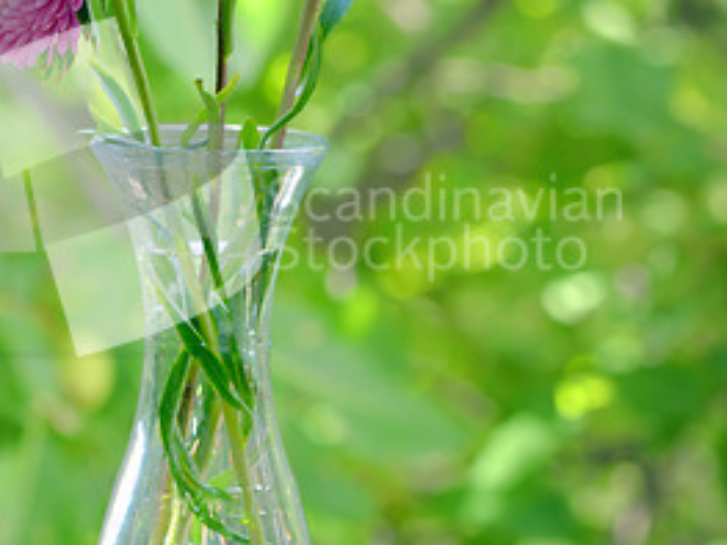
The actual distance between the clear glass vase @ (203, 524) and the vase rim @ (228, 153) is close to 10.7 centimetres.
Judging from the image, the vase rim is about 6.7 centimetres long.
The clear glass vase @ (203, 524) has a depth from the camera of 71.1 centimetres.
